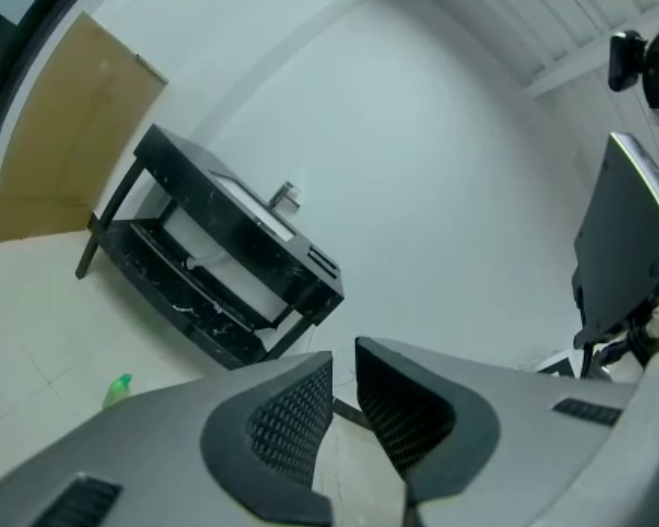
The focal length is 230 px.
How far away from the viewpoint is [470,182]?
119.2 centimetres

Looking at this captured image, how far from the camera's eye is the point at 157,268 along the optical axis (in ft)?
2.939

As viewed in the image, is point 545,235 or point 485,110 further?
point 545,235

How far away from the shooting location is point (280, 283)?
30.89 inches

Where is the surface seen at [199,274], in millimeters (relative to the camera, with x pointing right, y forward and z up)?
(-676, 1110, -72)

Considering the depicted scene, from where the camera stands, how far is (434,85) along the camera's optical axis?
104.7 cm

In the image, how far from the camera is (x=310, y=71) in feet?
3.375

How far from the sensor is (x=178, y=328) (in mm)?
841

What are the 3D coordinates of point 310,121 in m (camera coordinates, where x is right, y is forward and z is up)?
(-0.113, 1.103, 0.782)

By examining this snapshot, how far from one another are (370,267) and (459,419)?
1259mm

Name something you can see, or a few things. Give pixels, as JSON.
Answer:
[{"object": "sink stand", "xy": [221, 258]}, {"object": "cleaner bottle", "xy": [118, 387]}]

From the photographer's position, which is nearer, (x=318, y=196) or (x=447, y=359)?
(x=447, y=359)

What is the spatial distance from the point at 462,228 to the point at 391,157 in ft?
2.037

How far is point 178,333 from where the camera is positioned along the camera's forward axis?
3.763 ft

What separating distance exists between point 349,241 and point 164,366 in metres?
1.140

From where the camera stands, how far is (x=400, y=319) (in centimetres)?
138.0

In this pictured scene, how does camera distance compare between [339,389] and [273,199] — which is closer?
[273,199]

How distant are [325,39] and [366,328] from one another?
5.920 ft
